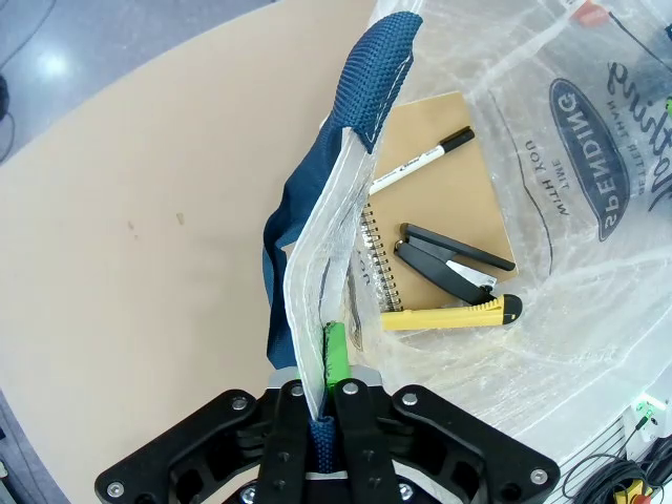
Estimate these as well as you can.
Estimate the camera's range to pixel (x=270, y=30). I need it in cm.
Around 37.0 centimetres.
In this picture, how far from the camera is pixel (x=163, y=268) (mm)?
Maybe 371 millimetres.
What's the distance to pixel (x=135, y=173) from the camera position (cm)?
36.7 centimetres.
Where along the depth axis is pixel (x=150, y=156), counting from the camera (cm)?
The camera is 36.7 centimetres from pixel (x=150, y=156).
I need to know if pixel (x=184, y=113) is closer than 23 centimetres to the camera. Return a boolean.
false
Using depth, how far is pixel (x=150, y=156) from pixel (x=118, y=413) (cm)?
Straight line: 29.8 centimetres.
